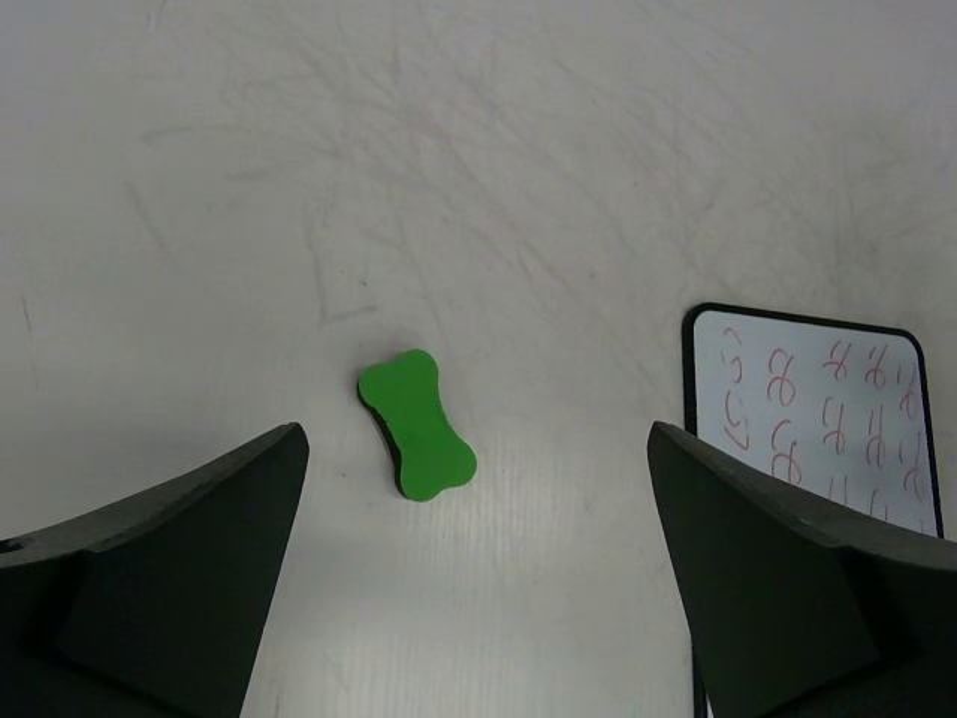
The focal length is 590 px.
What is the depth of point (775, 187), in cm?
41.3
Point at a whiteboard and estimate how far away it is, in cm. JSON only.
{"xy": [812, 400], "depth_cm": 38.6}
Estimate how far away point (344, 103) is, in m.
0.328
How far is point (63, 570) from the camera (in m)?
0.066
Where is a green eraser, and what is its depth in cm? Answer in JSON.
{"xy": [434, 459], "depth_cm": 29.4}
